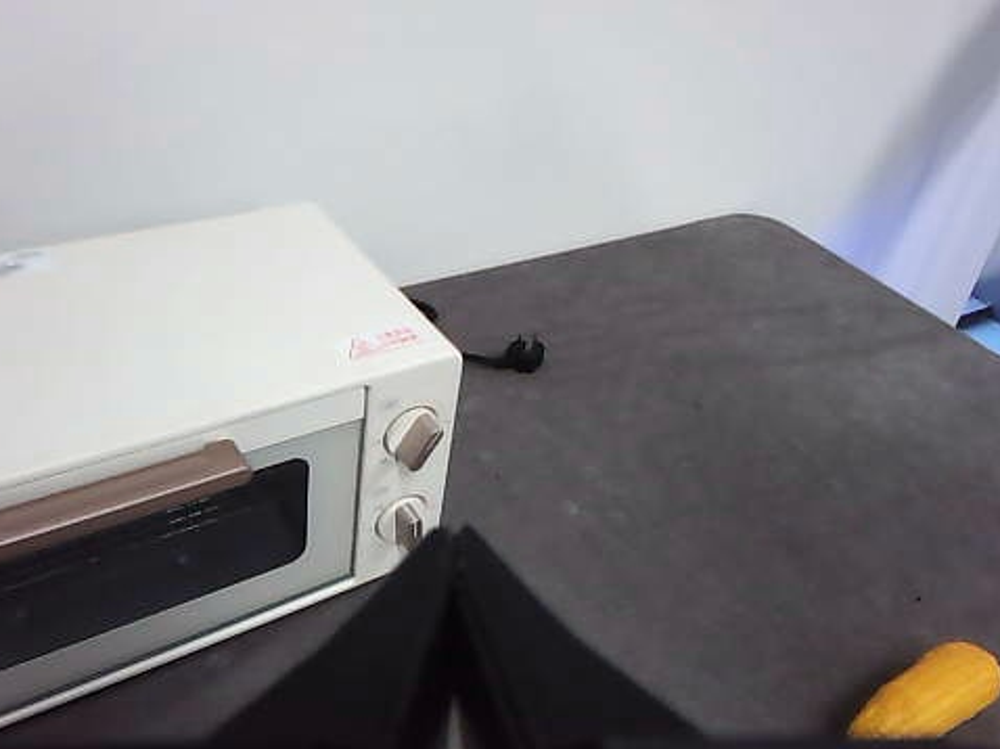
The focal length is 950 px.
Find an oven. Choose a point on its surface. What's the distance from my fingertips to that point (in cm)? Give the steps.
Where the fingertips would meet: pixel (451, 558), depth ≈ 13.3 cm
Oven: pixel (82, 471), depth ≈ 45.6 cm
Ahead = object depth − fingertip depth = 45.6 − 13.3 = 32.3 cm
Right of the fingertips ≈ -17.7 cm
Down from the fingertips ≈ 2.3 cm
Straight-line distance = √(ahead² + right² + down²) = √(32.3² + (-17.7)² + 2.3²) = 36.9 cm
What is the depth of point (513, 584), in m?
0.110
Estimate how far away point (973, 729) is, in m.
0.624
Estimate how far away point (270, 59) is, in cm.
77.8
